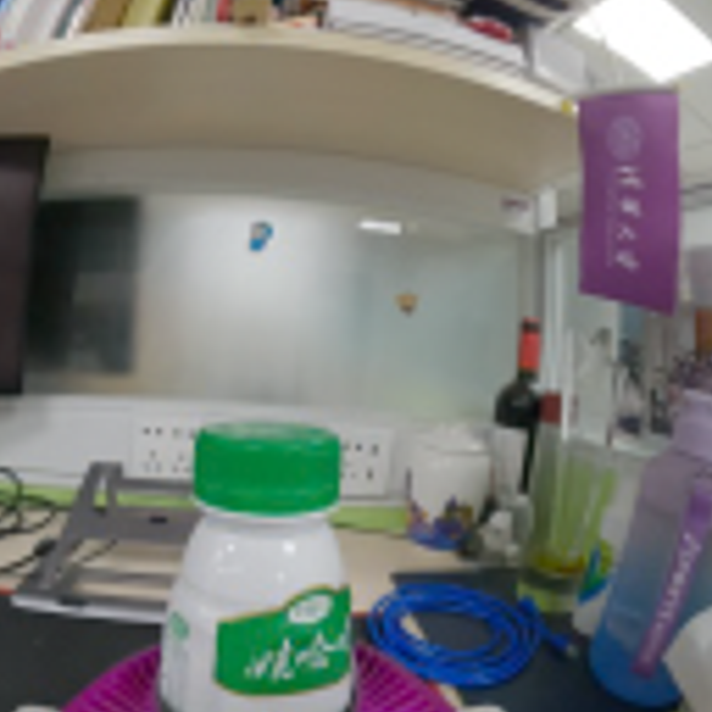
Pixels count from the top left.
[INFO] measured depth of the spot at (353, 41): 35 cm
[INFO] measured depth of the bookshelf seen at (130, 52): 32 cm
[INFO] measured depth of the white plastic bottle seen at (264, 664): 8 cm
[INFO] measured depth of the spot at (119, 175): 53 cm
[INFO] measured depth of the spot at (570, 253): 59 cm
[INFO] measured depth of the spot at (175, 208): 56 cm
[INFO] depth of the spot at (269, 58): 36 cm
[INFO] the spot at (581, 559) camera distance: 39 cm
